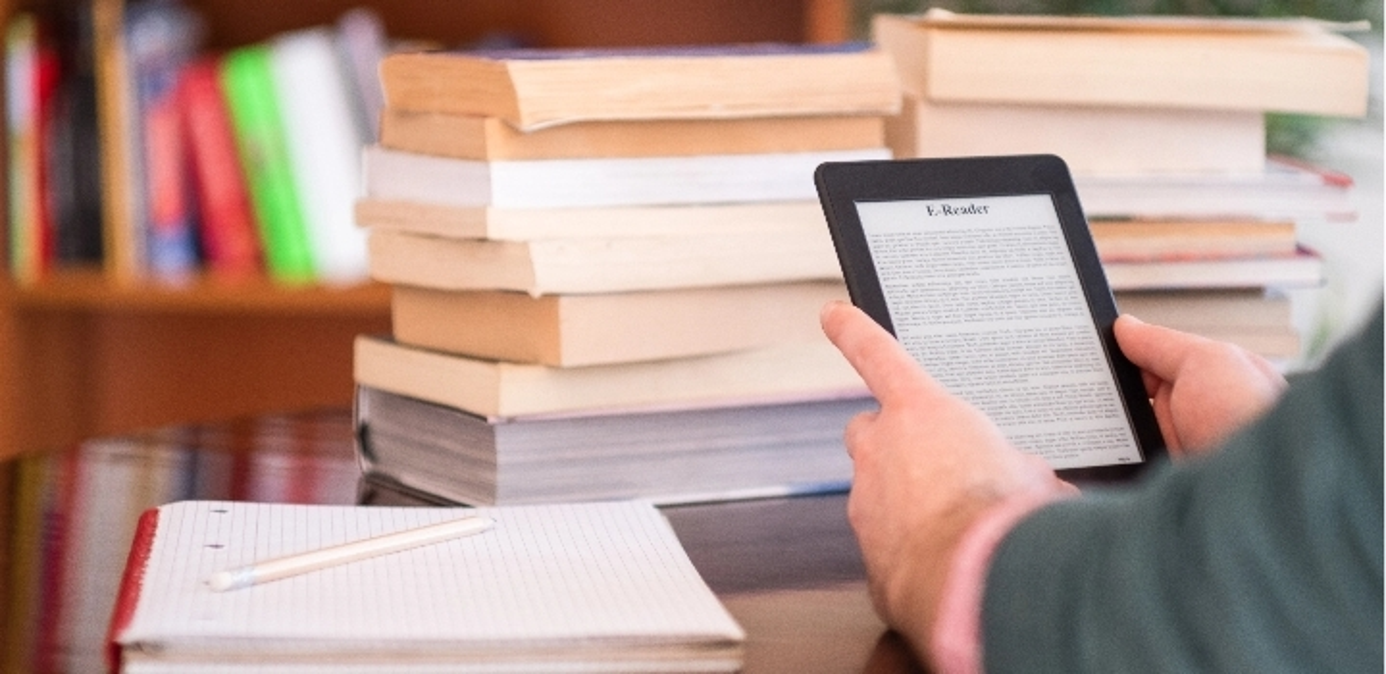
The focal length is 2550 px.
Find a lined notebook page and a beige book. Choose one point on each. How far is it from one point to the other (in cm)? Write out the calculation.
Lined notebook page: pixel (426, 582), depth ≈ 98.9 cm
Beige book: pixel (643, 83), depth ≈ 121.8 cm
Difference in the image plane ≈ 23.0 cm
Depth difference = 121.8 - 98.9 = 22.9 cm
Total distance = sqrt(difference in the image plane^2 + depth difference^2) = sqrt(23.0^2 + 22.9^2) = 32.5 cm
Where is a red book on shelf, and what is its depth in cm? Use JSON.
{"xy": [218, 176], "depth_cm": 216.2}
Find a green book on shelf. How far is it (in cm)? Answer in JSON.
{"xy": [266, 162], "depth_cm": 215.3}
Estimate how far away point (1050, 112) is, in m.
1.332
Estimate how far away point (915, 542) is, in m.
0.963
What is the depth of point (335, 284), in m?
2.199
